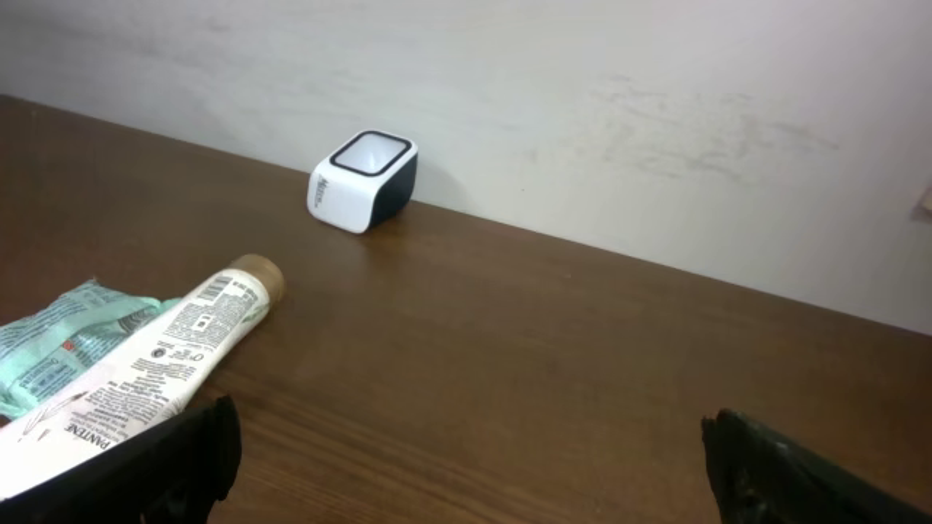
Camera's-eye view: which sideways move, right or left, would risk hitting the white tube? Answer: Left
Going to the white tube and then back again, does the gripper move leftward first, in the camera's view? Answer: Yes
